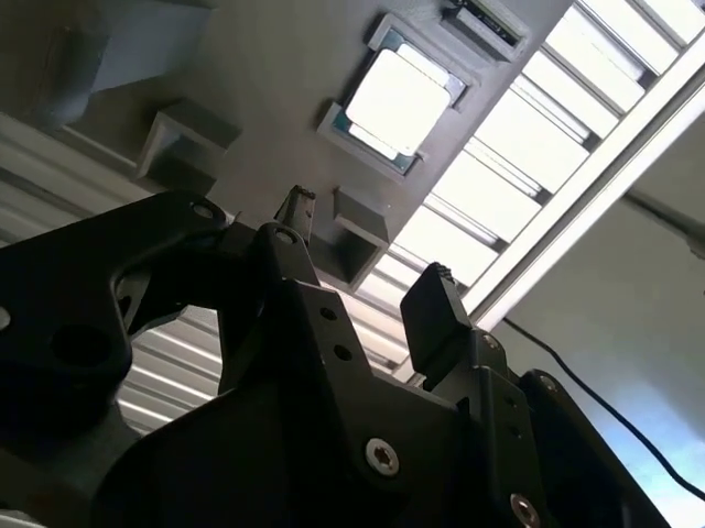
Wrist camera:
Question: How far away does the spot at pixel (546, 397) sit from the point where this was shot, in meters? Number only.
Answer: 0.106

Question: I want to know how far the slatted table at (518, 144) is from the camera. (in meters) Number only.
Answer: 0.250

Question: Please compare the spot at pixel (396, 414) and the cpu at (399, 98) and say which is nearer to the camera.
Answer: spot at pixel (396, 414)

